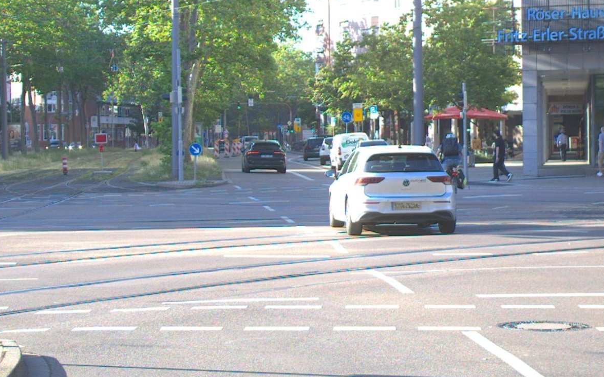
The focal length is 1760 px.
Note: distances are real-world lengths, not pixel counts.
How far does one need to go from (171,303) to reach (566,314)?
383 centimetres

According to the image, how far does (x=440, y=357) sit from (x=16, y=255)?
12.6 m

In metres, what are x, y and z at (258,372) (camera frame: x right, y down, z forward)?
(-0.29, 1.21, 11.67)

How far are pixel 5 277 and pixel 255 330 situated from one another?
6589mm

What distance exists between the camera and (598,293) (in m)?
17.4

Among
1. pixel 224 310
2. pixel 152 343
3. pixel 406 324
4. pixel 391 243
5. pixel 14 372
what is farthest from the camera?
pixel 391 243

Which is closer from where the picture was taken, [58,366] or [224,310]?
[58,366]

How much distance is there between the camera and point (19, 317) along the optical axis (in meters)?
16.0

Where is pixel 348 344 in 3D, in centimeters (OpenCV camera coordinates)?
(35, 116, 1318)

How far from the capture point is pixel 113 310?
643 inches

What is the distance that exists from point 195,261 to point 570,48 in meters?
43.6

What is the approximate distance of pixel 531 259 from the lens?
2204 centimetres

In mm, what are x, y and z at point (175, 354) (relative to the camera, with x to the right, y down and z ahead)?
(-913, 1189, 12750)

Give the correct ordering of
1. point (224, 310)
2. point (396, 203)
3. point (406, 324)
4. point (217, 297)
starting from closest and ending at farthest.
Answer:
1. point (406, 324)
2. point (224, 310)
3. point (217, 297)
4. point (396, 203)

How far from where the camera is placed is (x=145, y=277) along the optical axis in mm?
20377

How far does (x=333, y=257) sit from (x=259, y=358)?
1065 centimetres

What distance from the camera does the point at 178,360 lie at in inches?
486

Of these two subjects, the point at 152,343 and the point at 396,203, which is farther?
the point at 396,203

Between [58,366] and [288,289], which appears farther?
[288,289]

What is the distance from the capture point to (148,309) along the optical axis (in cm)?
1624

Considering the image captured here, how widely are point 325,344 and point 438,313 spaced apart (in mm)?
2595

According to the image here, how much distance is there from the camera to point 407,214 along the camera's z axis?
27.2 meters

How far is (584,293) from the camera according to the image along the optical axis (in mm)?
17461
